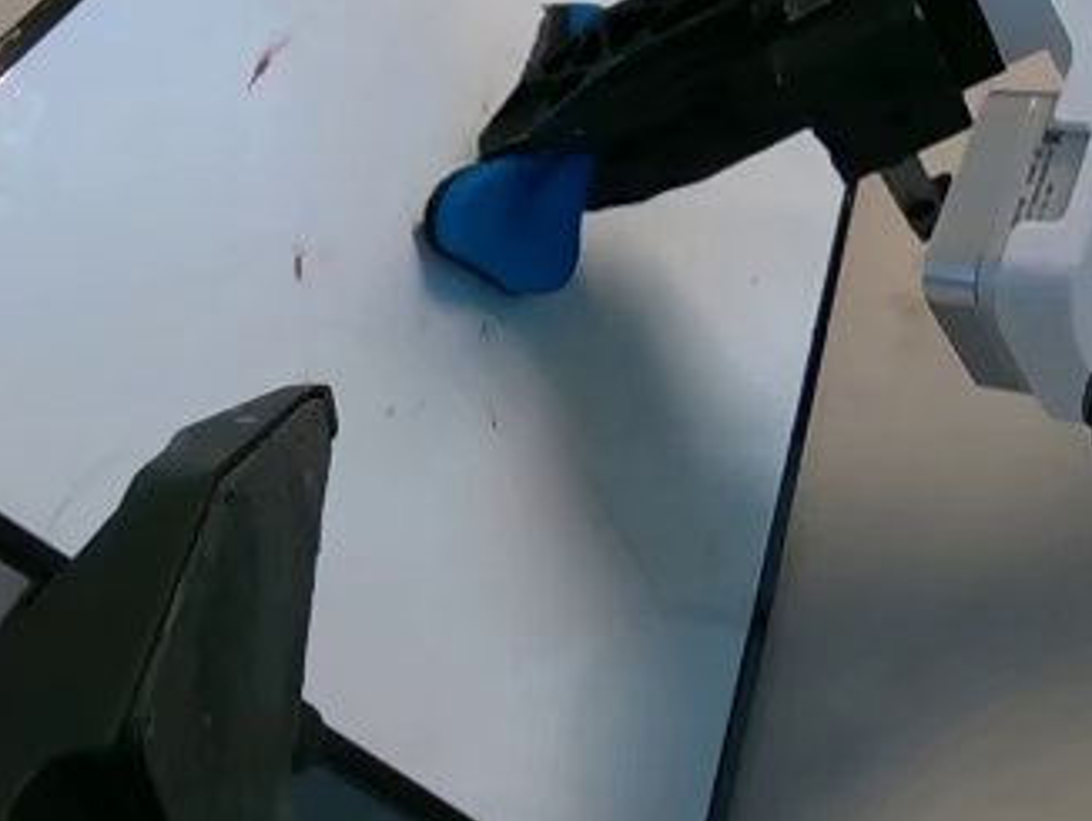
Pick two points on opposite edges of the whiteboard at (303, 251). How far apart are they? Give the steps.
Actual size ≈ 20.7 cm
Edge pixels: (53, 1), (738, 686)
Size in pixels = √((738 − 53)² + (686 − 1)²) = 969 px
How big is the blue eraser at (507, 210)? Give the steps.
Actual size ≈ 3.1 cm
Edge pixels: (507, 155), (507, 289)
Size in pixels = 289 − 155 = 134 px
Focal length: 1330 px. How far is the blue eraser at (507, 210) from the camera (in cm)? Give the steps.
Depth = focal length × actual size ÷ size in pixels = 1330 × 3.1 ÷ 134 = 30.8 cm
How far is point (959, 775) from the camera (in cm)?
29.6
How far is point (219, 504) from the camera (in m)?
0.098
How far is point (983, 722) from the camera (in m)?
0.306
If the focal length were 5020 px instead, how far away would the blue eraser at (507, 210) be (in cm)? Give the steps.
Depth = focal length × actual size ÷ size in pixels = 5020 × 3.1 ÷ 134 = 116.1 cm
